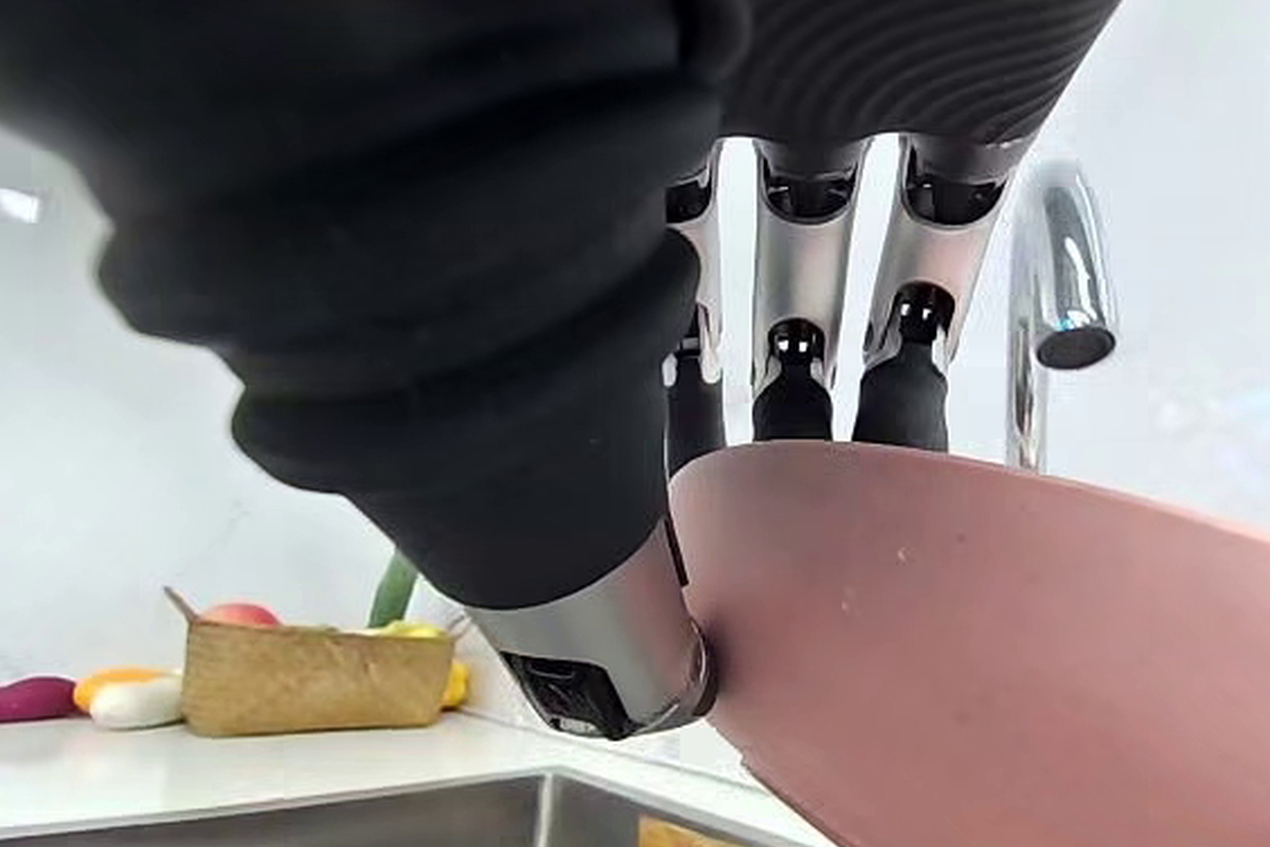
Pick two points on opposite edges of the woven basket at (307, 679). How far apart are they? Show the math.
Physical size ≈ 31.1 cm
Opposite edges: (185, 663), (462, 700)
Size in the image = sqrt((462 - 185)^2 + (700 - 663)^2) = 279 px
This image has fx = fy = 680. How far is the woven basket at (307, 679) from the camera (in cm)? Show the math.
Depth = focal length * physical size / size in the image = 680 * 31.1 / 279 = 75.8 cm
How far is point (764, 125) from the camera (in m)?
0.07
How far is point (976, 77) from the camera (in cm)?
6.5
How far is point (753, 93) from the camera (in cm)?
6.6
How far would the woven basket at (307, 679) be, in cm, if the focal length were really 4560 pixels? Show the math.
Depth = focal length * physical size / size in the image = 4560 * 31.1 / 279 = 508.3 cm
